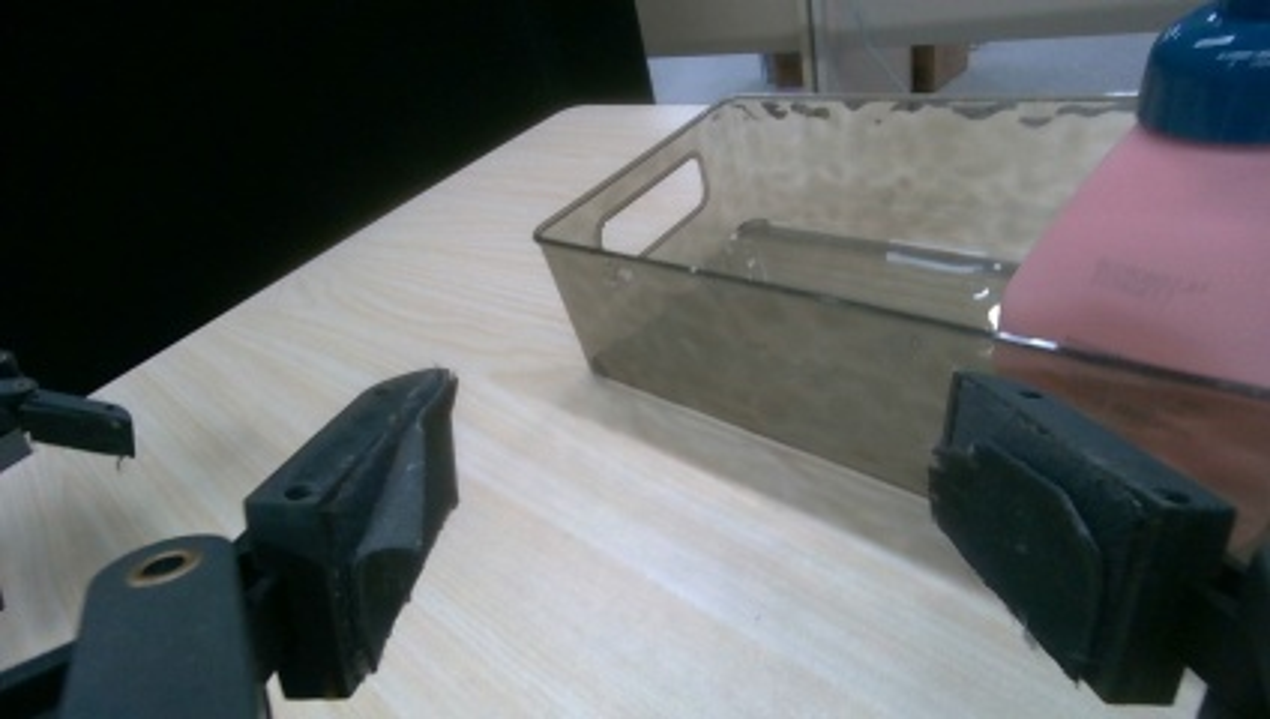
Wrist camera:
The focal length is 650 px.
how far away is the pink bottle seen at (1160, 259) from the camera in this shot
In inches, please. 5.5
